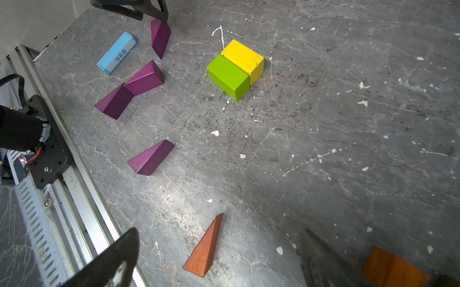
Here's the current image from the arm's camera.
Prompt: Given the orange block @ <393, 271> and the light-blue bar @ <117, 53>, return the one closer to the camera.
Response: The orange block.

Prompt: What's the real length of the light-blue bar @ <117, 53>, longest dimension?
Response: Approximately 8.6 cm.

Prompt: Depth reading at the red-brown wedge @ <205, 248>?
Response: Approximately 17.5 cm.

